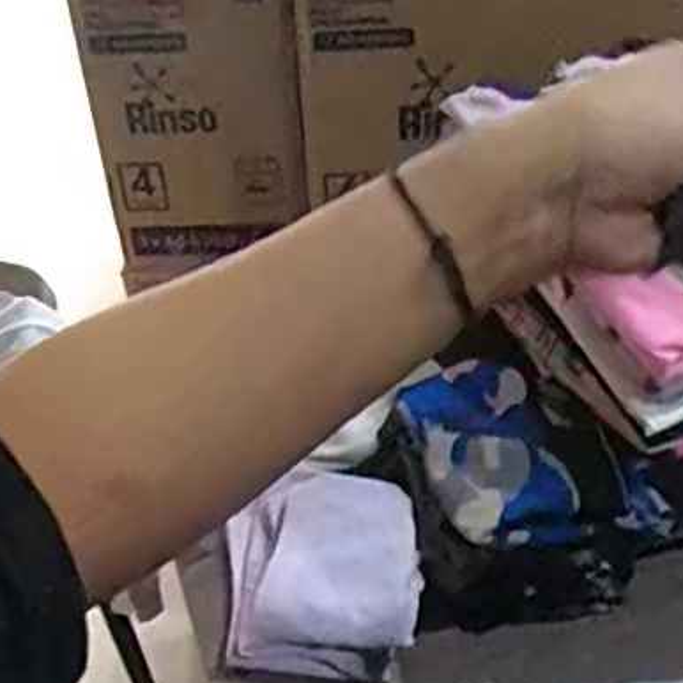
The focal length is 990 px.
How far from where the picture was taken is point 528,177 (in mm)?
307

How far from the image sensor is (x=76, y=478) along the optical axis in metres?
0.303

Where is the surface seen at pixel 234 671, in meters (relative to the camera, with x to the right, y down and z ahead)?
(-0.070, 0.217, 0.653)

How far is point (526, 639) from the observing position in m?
0.677

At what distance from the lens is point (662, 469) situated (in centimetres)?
71.8

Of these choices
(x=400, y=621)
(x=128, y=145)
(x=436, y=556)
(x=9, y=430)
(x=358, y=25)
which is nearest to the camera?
(x=9, y=430)

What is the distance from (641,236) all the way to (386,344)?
0.295ft

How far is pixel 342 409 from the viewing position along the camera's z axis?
330 mm

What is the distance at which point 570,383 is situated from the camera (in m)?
0.728

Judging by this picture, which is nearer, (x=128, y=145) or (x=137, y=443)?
(x=137, y=443)

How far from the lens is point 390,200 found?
1.031 ft

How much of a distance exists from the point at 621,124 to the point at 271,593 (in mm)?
444

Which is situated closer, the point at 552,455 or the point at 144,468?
the point at 144,468

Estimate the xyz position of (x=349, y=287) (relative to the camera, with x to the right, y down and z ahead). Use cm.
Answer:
(0.3, -1.7, 31.7)

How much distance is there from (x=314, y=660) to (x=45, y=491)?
1.283 ft

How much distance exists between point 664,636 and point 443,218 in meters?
0.476

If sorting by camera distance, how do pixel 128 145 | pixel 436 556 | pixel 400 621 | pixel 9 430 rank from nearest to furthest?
pixel 9 430, pixel 400 621, pixel 436 556, pixel 128 145

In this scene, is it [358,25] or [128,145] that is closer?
[358,25]

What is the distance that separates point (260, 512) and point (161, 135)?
474 millimetres

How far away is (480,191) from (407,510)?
1.419 ft

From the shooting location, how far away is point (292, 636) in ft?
2.128

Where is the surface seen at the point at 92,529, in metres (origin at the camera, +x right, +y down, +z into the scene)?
(-0.076, 0.058, 0.303)

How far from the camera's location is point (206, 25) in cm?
95.0
